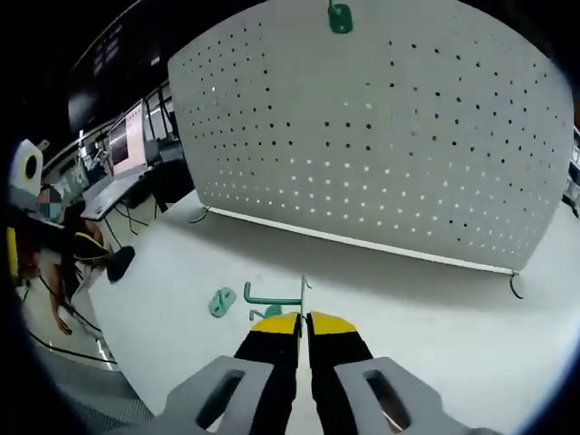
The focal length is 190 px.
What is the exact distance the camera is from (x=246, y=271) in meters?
0.274

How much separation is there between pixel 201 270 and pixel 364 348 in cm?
28.7

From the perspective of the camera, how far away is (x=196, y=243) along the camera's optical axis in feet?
1.096

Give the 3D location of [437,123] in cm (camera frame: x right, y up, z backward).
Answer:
(14.7, 10.7, -14.8)

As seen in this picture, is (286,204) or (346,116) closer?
(346,116)

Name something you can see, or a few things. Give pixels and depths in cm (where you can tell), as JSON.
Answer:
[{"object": "plate", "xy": [381, 136], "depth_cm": 18.8}, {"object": "loose hook", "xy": [222, 303], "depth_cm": 22.1}, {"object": "mounted hook", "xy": [340, 16]}]

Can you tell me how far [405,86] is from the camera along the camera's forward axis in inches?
5.54

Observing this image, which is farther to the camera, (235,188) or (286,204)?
(235,188)

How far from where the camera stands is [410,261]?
25.5cm

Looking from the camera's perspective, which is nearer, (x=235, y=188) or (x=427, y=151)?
(x=427, y=151)

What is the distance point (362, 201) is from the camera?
25.0 cm

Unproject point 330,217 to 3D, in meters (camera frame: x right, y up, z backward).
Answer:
(0.043, 0.009, -0.289)

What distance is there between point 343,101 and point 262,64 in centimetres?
12.0

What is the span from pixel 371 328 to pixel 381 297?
4.6 cm

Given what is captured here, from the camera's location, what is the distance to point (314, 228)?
0.318 m

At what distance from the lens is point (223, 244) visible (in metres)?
0.328

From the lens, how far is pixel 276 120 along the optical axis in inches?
9.02

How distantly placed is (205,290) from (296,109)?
0.921 feet
